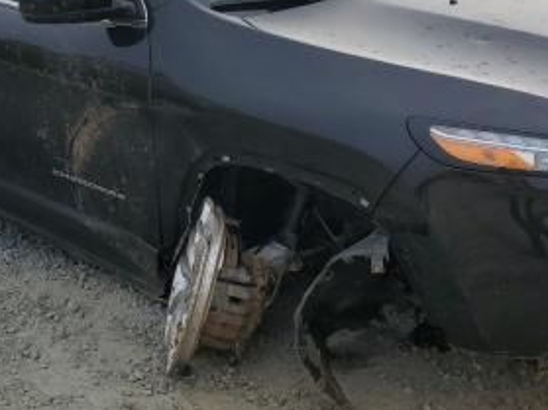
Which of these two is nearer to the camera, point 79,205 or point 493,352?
point 493,352

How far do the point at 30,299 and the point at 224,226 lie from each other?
1169mm

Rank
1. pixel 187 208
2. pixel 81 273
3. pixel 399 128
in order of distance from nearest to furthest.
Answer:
pixel 399 128 < pixel 187 208 < pixel 81 273

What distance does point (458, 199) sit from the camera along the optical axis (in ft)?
8.28

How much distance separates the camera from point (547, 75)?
2.62 m

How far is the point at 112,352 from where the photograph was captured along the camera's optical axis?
347 cm

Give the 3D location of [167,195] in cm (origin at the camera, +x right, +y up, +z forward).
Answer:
(-34, 3, 318)

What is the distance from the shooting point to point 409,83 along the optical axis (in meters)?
2.61

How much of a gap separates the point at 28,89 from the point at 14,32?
211 millimetres

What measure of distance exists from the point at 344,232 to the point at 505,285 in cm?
62

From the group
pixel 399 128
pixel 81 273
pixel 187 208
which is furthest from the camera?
pixel 81 273

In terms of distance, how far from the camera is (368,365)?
128 inches

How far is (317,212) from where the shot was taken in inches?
122

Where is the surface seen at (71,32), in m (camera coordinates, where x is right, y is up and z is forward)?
(-0.68, 0.58, 3.32)

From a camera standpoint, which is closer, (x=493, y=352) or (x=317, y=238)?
(x=493, y=352)

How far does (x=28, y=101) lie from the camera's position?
3531mm

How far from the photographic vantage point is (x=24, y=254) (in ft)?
13.9

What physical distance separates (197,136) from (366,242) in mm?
611

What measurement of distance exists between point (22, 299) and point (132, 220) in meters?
0.79

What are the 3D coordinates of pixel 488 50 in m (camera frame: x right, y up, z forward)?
(0.59, 0.43, 2.76)

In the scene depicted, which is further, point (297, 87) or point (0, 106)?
point (0, 106)

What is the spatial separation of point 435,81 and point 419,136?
16cm

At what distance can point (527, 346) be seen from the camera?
263 cm
